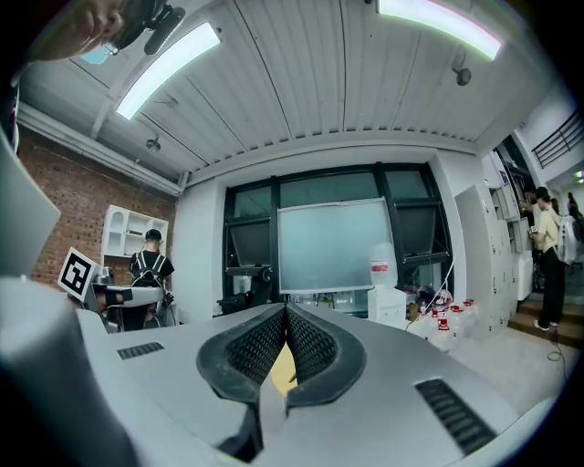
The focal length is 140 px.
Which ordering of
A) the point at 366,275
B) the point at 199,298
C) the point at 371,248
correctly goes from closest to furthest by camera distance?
the point at 371,248, the point at 366,275, the point at 199,298

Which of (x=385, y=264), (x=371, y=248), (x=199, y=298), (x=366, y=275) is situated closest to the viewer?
(x=385, y=264)

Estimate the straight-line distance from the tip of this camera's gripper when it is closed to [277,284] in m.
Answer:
1.875

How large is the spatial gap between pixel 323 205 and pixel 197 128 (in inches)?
79.57

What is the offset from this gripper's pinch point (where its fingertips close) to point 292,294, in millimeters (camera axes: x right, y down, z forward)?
(37, 782, 1755)

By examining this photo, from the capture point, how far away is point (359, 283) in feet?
5.478

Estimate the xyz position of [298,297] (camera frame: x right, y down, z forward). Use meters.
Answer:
(0.120, 0.882, 1.840)

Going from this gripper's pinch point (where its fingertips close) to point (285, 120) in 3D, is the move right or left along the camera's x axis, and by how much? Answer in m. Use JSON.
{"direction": "left", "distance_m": 0.056}

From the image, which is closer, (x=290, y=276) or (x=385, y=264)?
(x=385, y=264)

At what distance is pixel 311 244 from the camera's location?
1.894 metres

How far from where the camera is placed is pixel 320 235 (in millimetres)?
1882

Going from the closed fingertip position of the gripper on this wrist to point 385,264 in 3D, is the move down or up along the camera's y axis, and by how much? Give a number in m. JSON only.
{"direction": "down", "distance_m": 0.222}

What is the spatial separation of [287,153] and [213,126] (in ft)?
3.413

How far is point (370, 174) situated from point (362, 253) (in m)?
1.250

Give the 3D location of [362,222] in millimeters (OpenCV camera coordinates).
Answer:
(997, -179, 1771)

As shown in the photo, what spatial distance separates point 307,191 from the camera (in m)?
2.107

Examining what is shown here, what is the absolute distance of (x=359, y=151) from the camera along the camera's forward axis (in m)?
1.583

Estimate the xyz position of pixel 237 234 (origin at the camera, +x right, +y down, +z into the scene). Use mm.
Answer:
(-876, -3, 2217)

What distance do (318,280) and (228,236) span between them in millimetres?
1572

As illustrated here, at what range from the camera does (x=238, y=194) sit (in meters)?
2.409

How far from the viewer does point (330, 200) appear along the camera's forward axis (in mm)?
2002

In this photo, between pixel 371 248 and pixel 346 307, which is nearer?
pixel 371 248

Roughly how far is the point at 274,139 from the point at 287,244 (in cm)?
151.9

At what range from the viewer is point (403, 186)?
5.727 feet

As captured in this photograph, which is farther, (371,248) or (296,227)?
(296,227)

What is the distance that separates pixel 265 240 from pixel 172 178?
2345 mm

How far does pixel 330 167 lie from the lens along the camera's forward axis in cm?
193.5
